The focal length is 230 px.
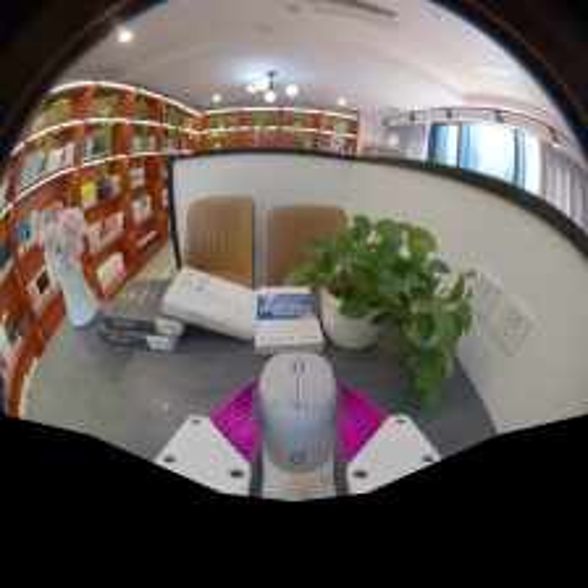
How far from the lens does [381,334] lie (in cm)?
53.0

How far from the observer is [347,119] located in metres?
3.42

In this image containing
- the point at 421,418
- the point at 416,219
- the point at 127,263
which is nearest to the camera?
the point at 421,418

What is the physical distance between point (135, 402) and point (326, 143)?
4.72 m

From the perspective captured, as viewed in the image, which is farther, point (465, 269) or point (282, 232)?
point (282, 232)

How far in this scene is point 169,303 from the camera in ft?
1.37

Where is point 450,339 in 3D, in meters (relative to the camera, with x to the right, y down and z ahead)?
(0.236, 0.071, 0.284)

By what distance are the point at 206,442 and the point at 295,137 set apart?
15.525 ft

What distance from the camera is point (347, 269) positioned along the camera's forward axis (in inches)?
18.18

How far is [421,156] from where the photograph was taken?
2.70 meters

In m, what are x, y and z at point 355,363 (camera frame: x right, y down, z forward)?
(0.127, 0.146, 0.453)

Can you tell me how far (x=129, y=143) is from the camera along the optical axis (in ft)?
4.87

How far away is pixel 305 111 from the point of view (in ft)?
10.97

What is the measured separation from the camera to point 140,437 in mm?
259

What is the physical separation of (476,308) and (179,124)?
4.20 metres

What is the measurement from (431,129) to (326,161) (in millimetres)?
2783

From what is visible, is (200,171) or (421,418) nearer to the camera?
(421,418)

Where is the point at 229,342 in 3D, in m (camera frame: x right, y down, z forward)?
(-0.142, 0.107, 0.481)

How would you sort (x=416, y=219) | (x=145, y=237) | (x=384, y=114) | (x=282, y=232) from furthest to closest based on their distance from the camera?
1. (x=384, y=114)
2. (x=145, y=237)
3. (x=282, y=232)
4. (x=416, y=219)

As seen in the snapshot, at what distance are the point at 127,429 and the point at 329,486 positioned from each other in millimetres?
350

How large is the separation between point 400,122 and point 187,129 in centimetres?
369.9

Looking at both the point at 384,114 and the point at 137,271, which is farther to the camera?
the point at 384,114

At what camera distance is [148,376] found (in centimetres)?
37.2
